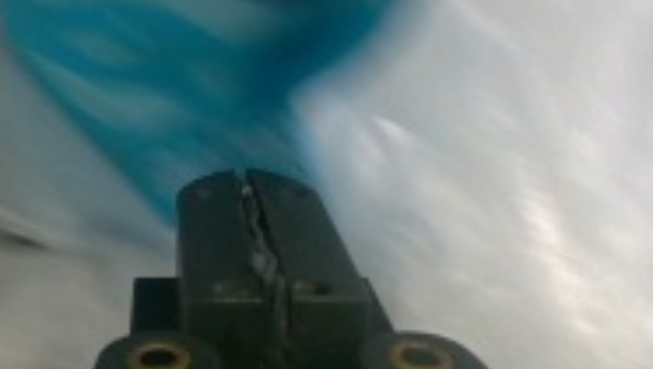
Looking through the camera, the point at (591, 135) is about 19.7 cm away.
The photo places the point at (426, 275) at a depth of 17.6 cm.
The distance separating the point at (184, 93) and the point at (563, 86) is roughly 11.1 cm.
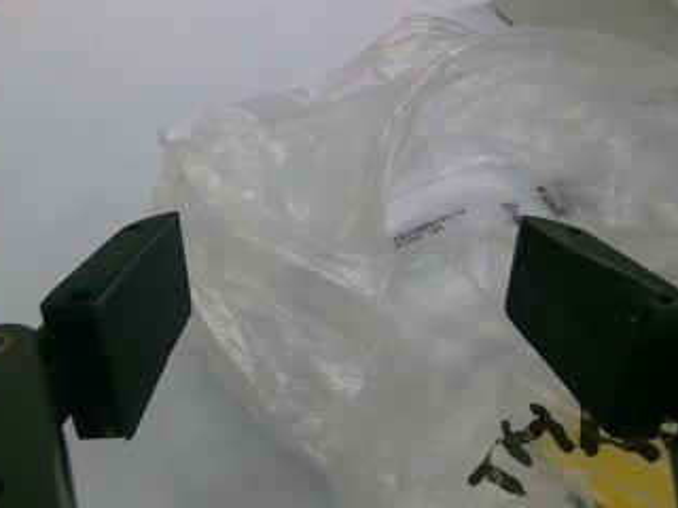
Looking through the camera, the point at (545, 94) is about 26.2 cm away.
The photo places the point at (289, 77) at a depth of 31.5 cm.
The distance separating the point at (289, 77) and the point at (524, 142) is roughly 16.0 cm.
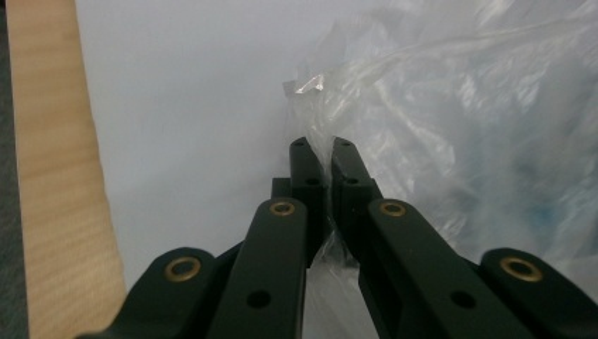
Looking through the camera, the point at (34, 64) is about 16.8 cm away.
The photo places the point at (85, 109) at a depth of 15.9 cm.
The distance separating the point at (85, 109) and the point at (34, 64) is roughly 4.4 cm.
